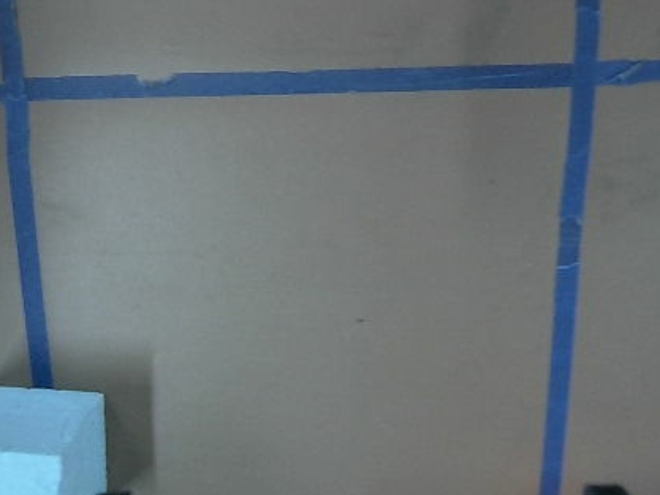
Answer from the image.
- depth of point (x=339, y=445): 14.1in
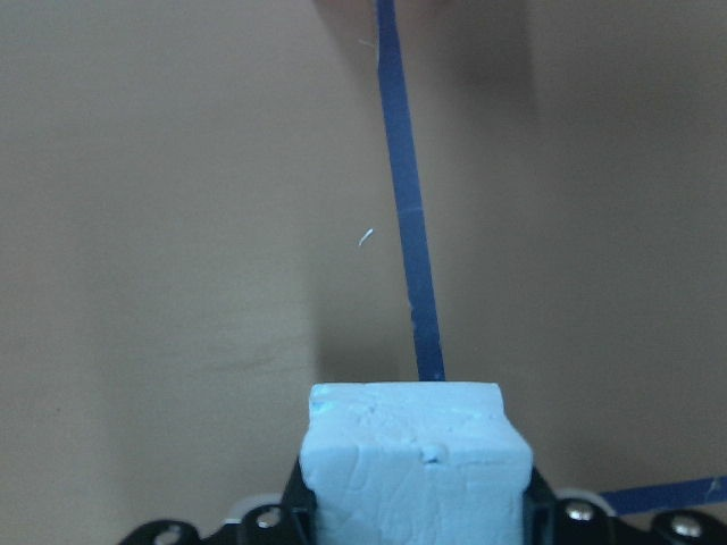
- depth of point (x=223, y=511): 8.1in
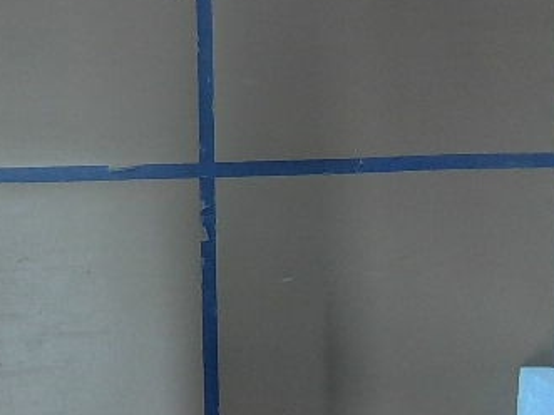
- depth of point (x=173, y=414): 20.4in
